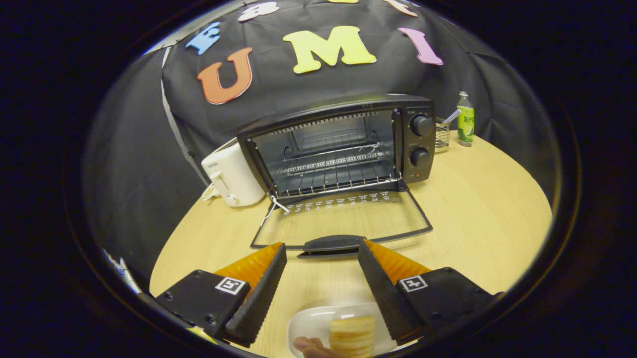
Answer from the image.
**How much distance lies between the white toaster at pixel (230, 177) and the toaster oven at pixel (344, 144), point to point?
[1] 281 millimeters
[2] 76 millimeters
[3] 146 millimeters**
1

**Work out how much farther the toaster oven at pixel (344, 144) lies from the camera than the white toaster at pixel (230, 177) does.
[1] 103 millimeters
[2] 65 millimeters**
1

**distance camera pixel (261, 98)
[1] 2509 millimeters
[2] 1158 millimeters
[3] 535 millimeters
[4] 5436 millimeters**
3

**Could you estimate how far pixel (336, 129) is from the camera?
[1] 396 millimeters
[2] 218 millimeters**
1

